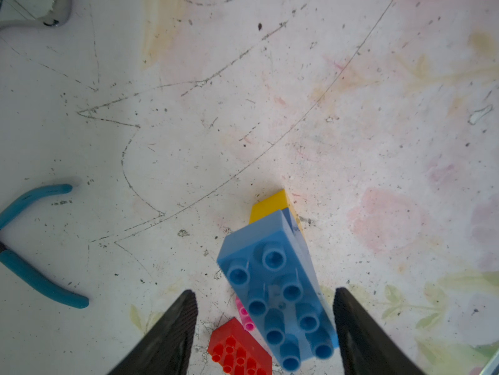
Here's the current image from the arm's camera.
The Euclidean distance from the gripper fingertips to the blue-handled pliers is 25.0 cm.
